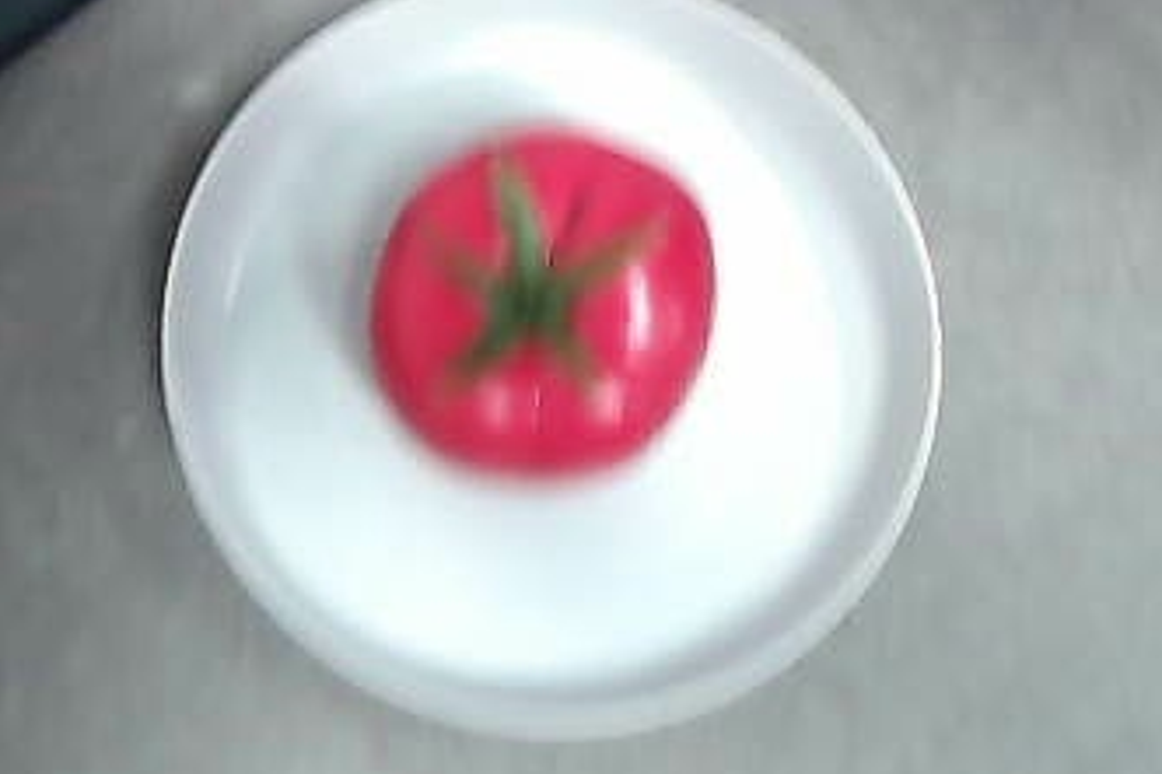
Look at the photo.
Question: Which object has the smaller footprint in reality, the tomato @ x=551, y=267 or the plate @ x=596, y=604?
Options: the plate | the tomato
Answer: the tomato

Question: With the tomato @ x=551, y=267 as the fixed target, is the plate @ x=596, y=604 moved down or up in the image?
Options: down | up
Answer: up

